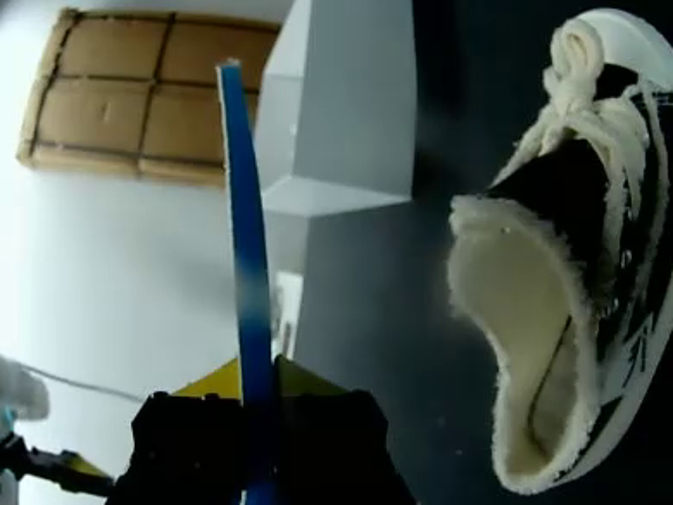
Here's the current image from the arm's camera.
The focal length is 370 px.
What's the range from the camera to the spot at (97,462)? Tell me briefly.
The z-distance from the camera to the spot at (97,462) is 1.30 m.
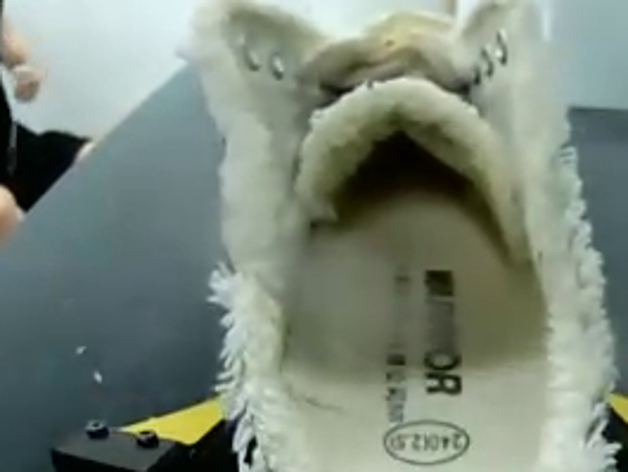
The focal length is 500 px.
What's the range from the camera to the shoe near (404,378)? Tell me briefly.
The z-distance from the camera to the shoe near (404,378) is 0.11 m.
